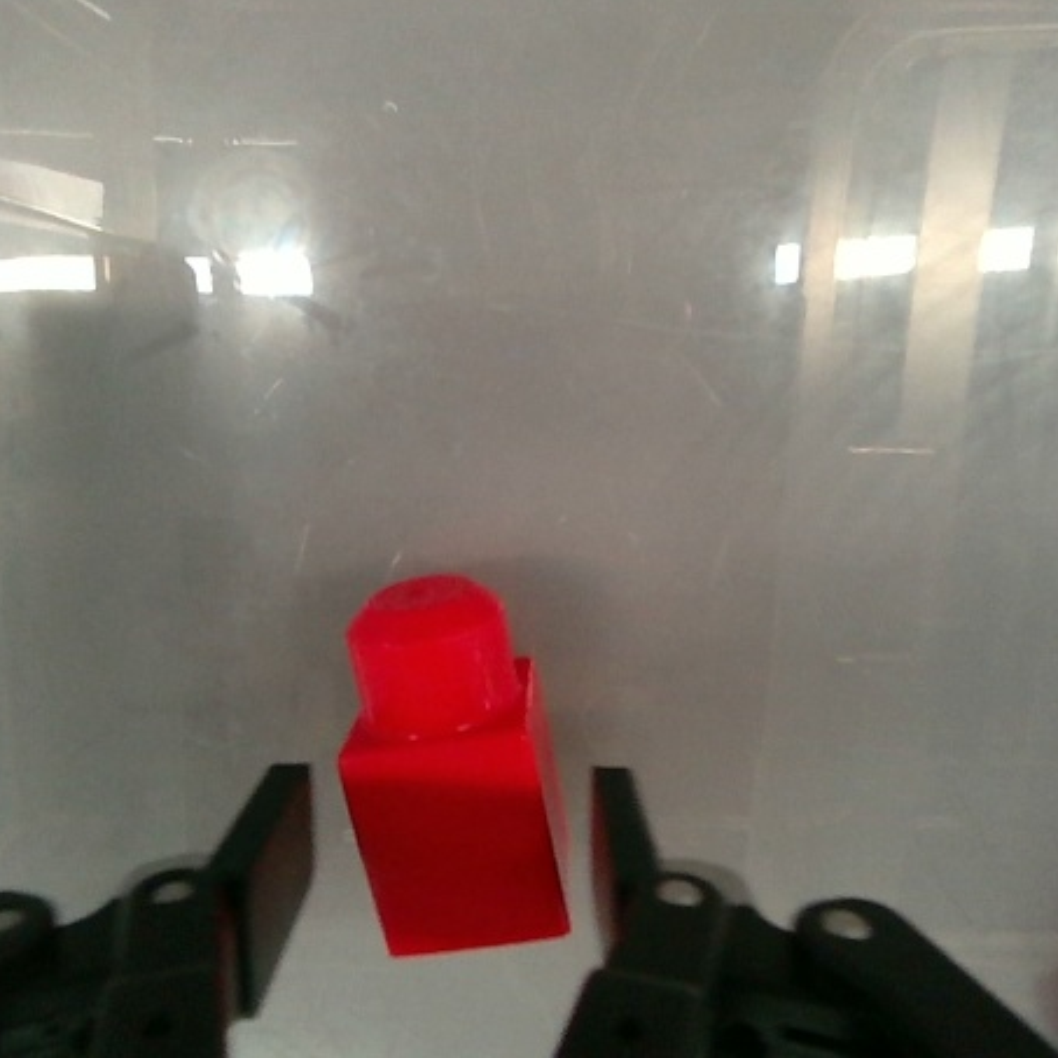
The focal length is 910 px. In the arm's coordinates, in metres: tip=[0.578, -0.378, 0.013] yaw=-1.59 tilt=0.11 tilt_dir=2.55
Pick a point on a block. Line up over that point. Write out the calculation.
Block: pixel (442, 790)
Spot straight below the gripper: (447, 849)
Offset right in the picture ≈ 0.003 m
Offset up in the picture ≈ 0.024 m
Picture right, in the arm's axes = (cos(yaw), sin(yaw)) = (cos(-1.59), sin(-1.59)) = (-0.019, -1.000)
Picture up, in the arm's axes = (-sin(yaw), cos(yaw)) = (1.000, -0.019)
Move = offset right × picture right + offset up × picture up = 0.003 × (-0.019, -1.000) + 0.024 × (1.000, -0.019) = (0.024, -0.003) m
Target = tip + move = (0.578, -0.378) + (0.024, -0.003) = (0.602, -0.381) m
Length of the move = √(0.024² + (-0.003)²) = 0.024 m
Already lined up (within 0.02 m)? 0.024 ≥ 0.02, so no
